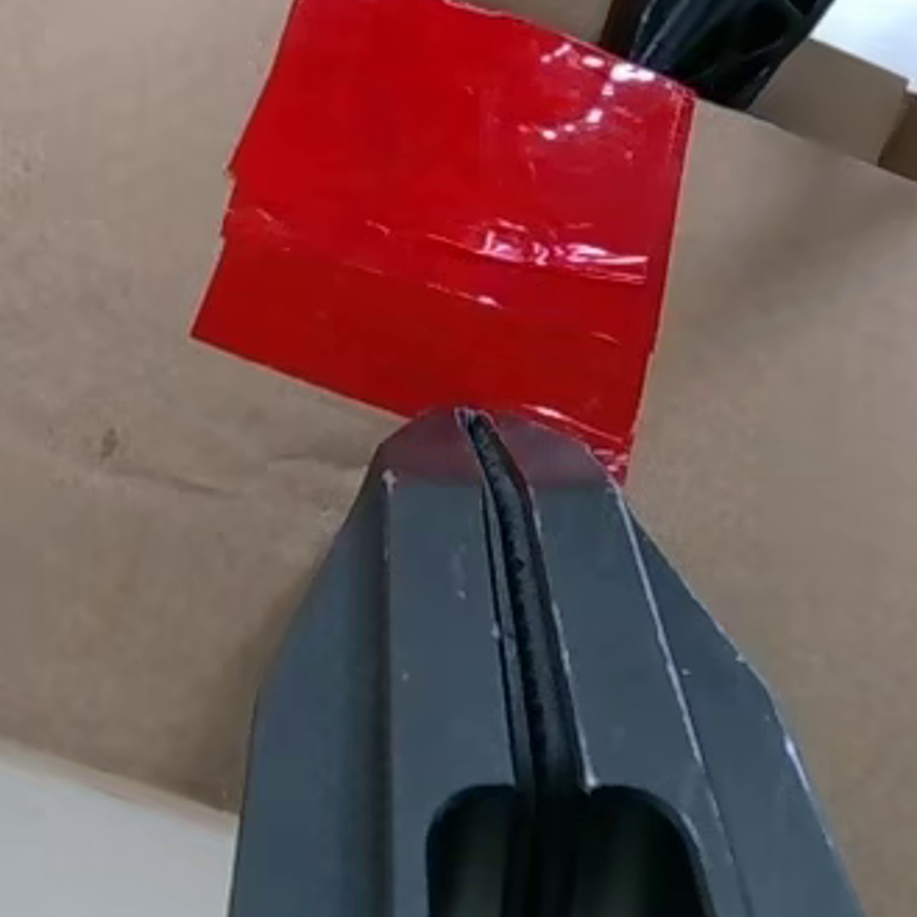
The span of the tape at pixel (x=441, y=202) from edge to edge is 1.9 inches.
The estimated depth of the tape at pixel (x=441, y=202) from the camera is 4.6 inches.
